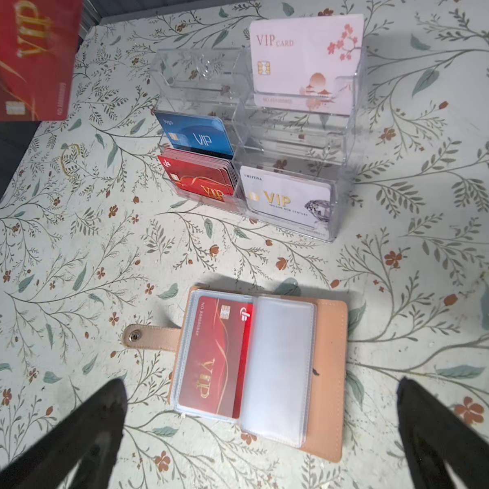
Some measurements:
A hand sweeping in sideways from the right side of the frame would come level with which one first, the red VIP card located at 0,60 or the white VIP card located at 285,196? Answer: the white VIP card
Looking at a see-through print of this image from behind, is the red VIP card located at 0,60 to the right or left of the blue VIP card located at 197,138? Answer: right
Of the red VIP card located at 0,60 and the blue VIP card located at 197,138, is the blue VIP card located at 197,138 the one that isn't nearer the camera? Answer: yes
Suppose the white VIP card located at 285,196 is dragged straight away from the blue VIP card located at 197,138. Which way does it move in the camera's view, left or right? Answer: right
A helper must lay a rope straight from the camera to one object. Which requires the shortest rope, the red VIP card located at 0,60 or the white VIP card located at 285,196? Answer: the red VIP card
